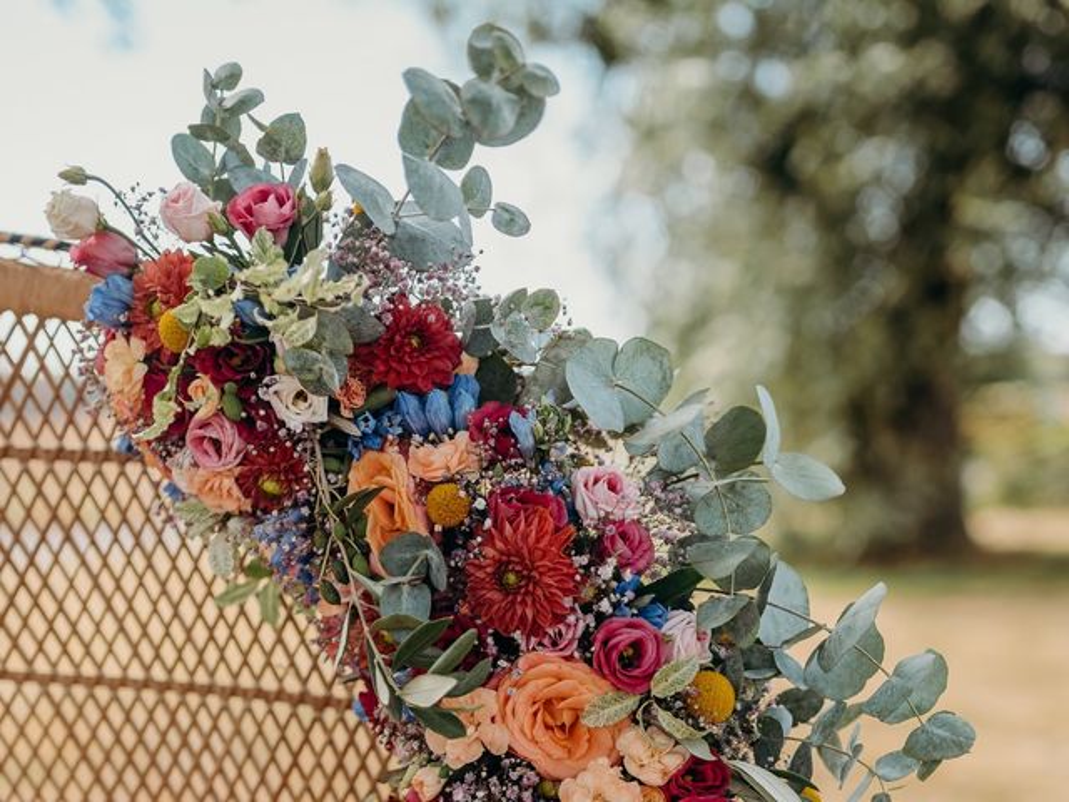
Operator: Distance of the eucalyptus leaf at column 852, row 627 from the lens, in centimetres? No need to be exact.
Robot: Estimated at 108 centimetres.
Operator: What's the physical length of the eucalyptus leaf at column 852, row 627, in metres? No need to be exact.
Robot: My estimate is 0.06 metres.
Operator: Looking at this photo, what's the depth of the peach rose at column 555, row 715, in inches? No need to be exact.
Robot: 41 inches.
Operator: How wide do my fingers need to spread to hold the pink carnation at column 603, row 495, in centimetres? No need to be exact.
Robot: I'd put it at 4 centimetres.
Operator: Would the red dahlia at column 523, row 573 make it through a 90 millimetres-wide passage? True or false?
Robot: true
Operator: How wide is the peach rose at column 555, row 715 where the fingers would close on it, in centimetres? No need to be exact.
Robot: The peach rose at column 555, row 715: about 9 centimetres.
